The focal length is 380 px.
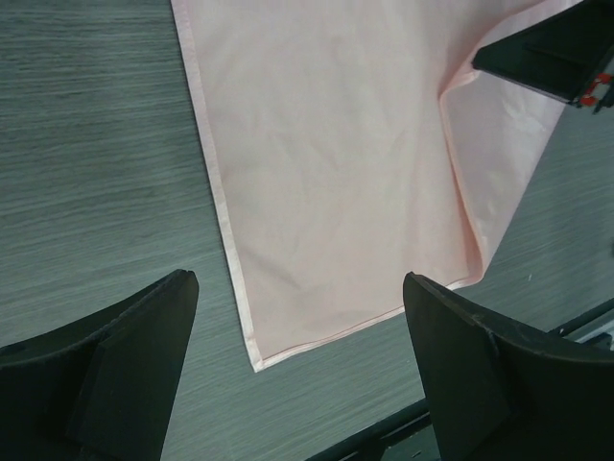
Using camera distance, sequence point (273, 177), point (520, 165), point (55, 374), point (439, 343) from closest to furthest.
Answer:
point (55, 374), point (439, 343), point (273, 177), point (520, 165)

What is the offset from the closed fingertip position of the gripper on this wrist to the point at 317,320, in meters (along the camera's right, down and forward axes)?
(0.011, 0.057, 0.174)

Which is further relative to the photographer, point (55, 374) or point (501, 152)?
point (501, 152)

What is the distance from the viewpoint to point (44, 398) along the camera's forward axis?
0.199ft

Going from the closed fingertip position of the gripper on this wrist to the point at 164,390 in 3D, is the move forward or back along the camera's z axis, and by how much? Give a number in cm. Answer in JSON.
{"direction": "back", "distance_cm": 3.7}

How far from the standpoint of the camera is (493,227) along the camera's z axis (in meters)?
0.40

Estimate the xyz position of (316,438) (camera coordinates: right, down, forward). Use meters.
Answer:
(0.008, 0.195, 0.356)

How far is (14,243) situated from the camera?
0.21 meters

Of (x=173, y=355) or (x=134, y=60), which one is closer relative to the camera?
(x=173, y=355)

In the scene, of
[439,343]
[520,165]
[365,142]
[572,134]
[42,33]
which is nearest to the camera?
[439,343]

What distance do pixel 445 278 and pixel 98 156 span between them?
32.4 cm

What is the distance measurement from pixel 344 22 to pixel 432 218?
0.611ft

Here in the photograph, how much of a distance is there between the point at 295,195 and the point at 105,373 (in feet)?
0.71

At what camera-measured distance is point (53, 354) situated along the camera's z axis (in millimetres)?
67

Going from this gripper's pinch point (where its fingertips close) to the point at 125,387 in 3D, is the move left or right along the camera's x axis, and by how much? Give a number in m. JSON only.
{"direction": "left", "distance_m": 0.040}

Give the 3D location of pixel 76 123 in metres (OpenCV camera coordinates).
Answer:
(-0.133, -0.062, 0.213)

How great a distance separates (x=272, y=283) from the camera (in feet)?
0.97

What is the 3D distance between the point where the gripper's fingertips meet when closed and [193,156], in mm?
139

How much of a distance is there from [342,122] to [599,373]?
261mm

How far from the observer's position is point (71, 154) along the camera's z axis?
0.708ft

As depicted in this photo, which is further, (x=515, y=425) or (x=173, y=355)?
(x=173, y=355)

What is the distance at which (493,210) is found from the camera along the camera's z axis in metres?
0.39

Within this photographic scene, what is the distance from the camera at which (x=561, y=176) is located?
1.420 feet

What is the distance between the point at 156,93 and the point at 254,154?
0.237 ft

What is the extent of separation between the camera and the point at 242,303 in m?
0.29

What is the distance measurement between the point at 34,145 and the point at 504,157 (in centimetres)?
39.4

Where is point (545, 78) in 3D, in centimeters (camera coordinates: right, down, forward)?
(17.4, -11.3, 27.3)
